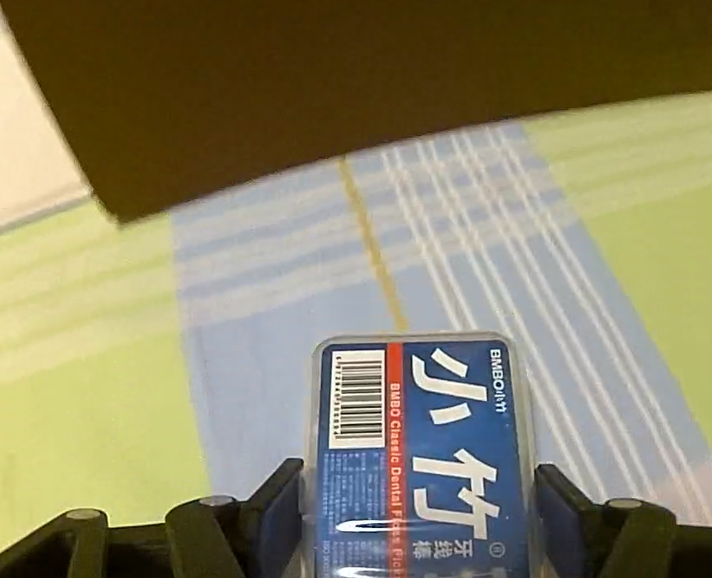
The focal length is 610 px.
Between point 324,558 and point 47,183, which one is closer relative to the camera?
point 324,558

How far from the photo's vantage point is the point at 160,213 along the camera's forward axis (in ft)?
0.74

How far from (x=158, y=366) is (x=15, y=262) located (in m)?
0.09

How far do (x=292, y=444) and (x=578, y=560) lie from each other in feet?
0.31

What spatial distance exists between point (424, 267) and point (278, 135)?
71 millimetres

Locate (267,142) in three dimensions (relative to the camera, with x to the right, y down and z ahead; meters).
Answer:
(-0.033, -0.053, 0.216)

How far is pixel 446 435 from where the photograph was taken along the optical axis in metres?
0.14

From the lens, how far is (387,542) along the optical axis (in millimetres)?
124

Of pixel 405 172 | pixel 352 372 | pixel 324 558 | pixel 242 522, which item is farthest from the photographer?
pixel 405 172

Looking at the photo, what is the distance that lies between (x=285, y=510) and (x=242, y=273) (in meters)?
0.10

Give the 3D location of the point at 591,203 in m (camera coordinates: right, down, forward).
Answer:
(0.087, -0.033, 0.215)

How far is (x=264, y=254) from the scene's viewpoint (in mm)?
212

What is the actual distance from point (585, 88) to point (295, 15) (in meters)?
0.13

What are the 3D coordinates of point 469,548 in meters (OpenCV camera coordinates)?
(0.024, 0.056, 0.121)

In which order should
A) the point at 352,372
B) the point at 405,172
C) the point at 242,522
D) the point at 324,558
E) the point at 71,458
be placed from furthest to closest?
the point at 405,172, the point at 71,458, the point at 352,372, the point at 324,558, the point at 242,522

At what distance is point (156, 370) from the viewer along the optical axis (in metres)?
0.19

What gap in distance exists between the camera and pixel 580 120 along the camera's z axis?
0.786 feet

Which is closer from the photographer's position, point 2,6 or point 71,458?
point 2,6

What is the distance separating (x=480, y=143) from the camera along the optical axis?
234 mm

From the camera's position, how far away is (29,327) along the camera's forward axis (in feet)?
0.67

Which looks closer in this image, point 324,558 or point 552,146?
point 324,558

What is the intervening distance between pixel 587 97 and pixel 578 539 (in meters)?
0.20

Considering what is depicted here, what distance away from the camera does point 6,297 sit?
21.1 cm
